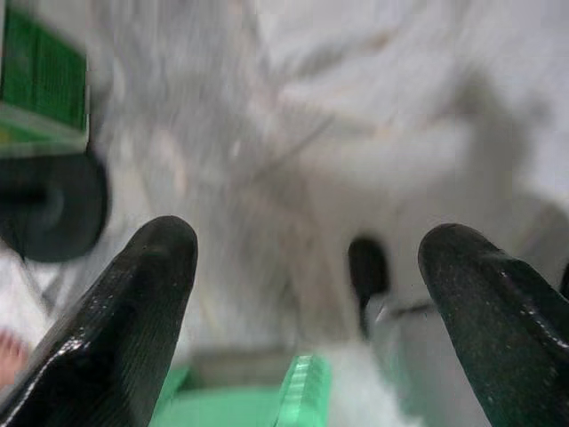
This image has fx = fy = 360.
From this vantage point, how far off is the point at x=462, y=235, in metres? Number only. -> 0.091
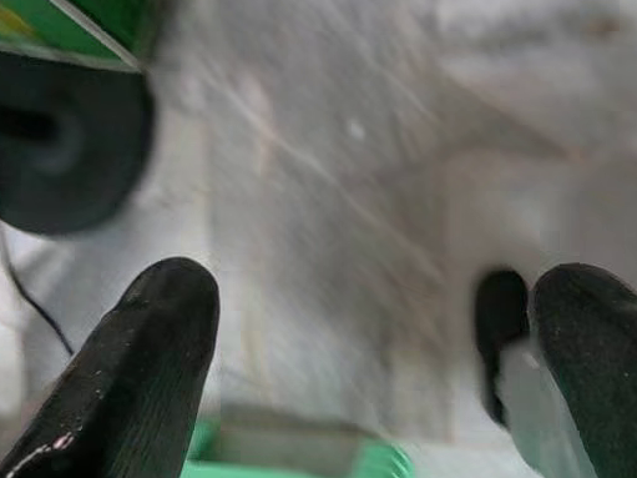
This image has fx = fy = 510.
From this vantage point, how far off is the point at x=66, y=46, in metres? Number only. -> 0.684
